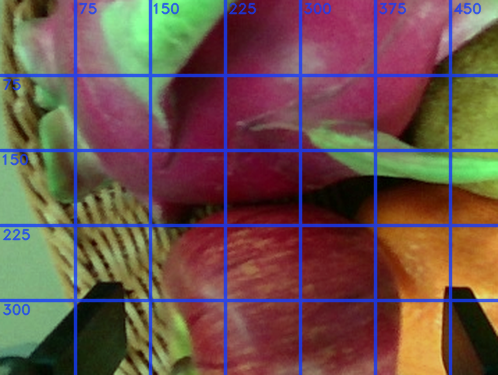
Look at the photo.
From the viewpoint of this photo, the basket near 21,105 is 18 cm away.
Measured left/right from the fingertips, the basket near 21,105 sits 9 cm left.
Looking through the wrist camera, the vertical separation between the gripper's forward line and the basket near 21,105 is 6 cm up.
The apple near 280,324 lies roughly 4 cm from the fingertips.
